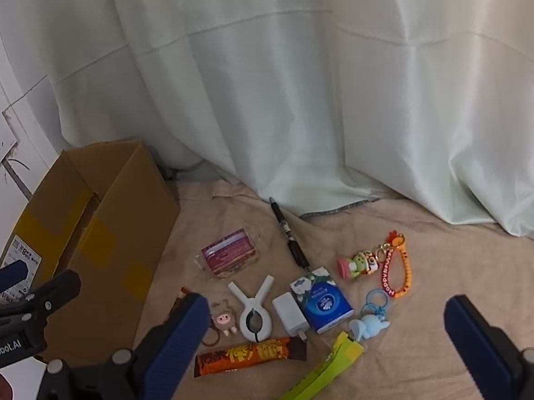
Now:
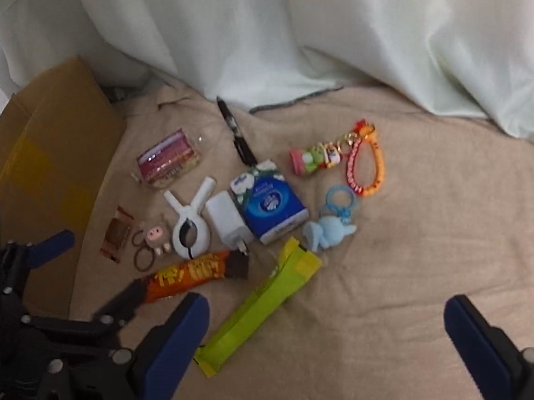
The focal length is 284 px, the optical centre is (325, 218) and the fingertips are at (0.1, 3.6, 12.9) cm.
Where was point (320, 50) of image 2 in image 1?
[363, 172]
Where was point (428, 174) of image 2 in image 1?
[445, 276]
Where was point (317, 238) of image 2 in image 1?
[361, 332]
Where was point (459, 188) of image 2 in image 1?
[469, 286]
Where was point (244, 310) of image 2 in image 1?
[305, 385]
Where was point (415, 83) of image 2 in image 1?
[435, 200]
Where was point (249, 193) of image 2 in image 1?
[308, 295]
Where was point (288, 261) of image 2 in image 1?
[339, 349]
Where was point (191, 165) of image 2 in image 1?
[251, 261]
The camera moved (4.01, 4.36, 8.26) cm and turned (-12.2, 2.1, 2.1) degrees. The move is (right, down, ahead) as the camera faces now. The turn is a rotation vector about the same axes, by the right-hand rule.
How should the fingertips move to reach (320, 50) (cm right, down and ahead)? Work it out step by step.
Match in image 1: (363, 172)
Lens distortion: too large to triangulate
Estimated depth ≈ 27.7 cm
Right of the camera ≈ -0.6 cm
Down from the camera ≈ -18.7 cm
From the fingertips = (right, down, depth) − fingertips = (-0.6, -18.7, 27.7) − (0.1, 3.6, 12.9) = (-0.7, -22.3, 14.8) cm
Is that point where the fingertips would close? no
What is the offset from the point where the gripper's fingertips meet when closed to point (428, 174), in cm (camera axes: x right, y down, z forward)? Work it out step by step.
Match in image 1: (445, 276)
Lens distortion: too large to triangulate
Estimated depth ≈ 29.1 cm
Right of the camera ≈ 11.1 cm
Down from the camera ≈ -4.7 cm
From the fingertips = (right, down, depth) − fingertips = (11.1, -4.7, 29.1) − (0.1, 3.6, 12.9) = (11.0, -8.3, 16.2) cm
Is that point where the fingertips would close? no
